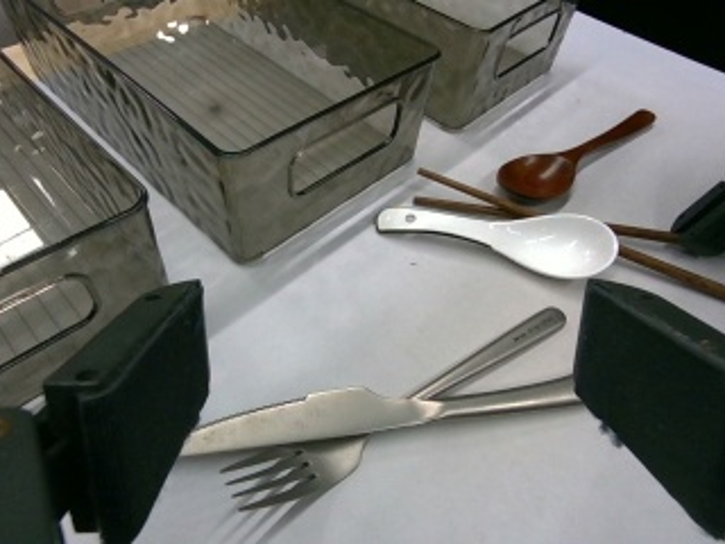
- Looking at this photo, is the point at (476, 128) or the point at (574, 420) farther from where the picture was taken?
= point at (476, 128)
- Looking at this photo, is the point at (168, 520) or the point at (406, 137) farther from where the picture was taken?
= point at (406, 137)
- Looking at this photo, is the point at (574, 232) or the point at (356, 486) farther from where the picture was taken?
= point at (574, 232)
- Find the distance between the point at (406, 137) and the point at (476, 128). Answer in centimeters. Round it.
= 9
